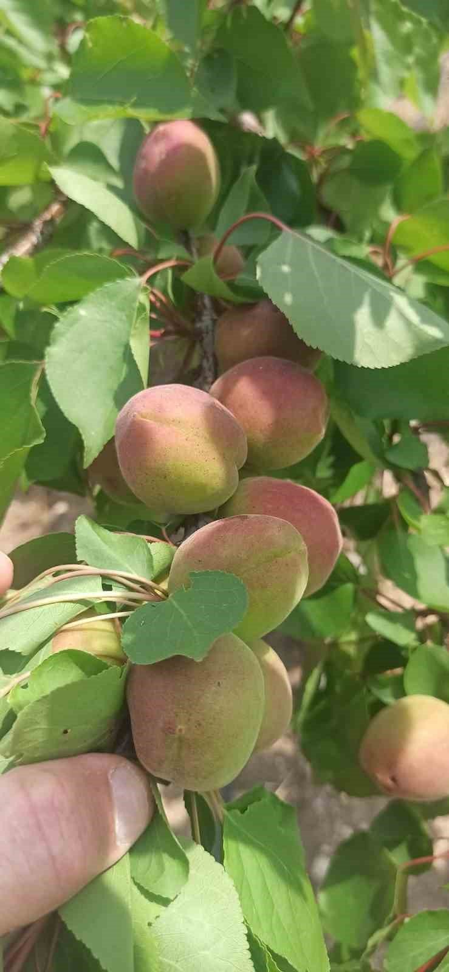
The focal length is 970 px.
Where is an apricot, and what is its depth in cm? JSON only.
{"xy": [197, 714], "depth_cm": 21.2}
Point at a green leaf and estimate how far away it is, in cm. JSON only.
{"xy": [95, 362], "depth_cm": 27.0}
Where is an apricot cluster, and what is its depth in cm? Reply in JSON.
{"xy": [207, 481], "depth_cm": 24.2}
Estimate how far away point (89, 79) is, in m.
0.310
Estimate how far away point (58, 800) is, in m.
0.203
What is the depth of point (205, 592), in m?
0.212
